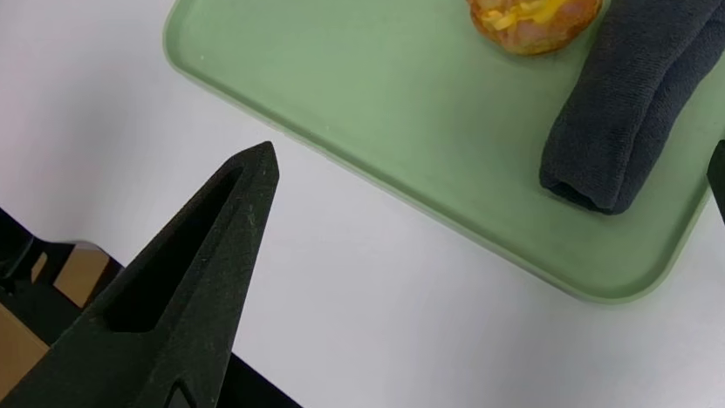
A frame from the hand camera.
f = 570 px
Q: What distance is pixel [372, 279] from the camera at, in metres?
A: 0.349 m
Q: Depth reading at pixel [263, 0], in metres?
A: 0.414 m
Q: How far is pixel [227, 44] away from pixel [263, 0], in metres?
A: 0.041 m
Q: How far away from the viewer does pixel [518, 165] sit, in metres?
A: 0.317 m
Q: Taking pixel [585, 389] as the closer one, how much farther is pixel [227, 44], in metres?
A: 0.136 m
